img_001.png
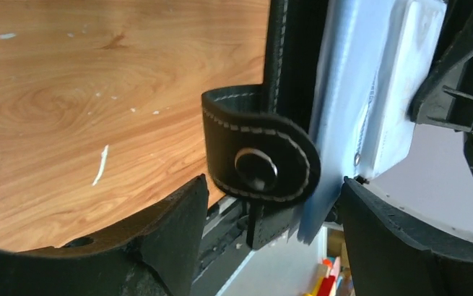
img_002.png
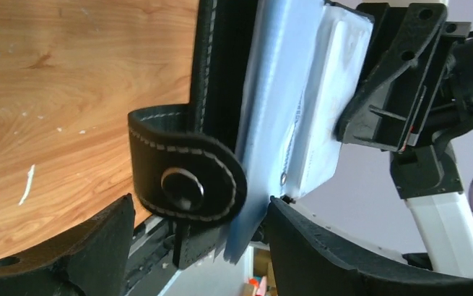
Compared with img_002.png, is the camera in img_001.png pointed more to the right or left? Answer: left
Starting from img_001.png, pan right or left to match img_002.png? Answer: right
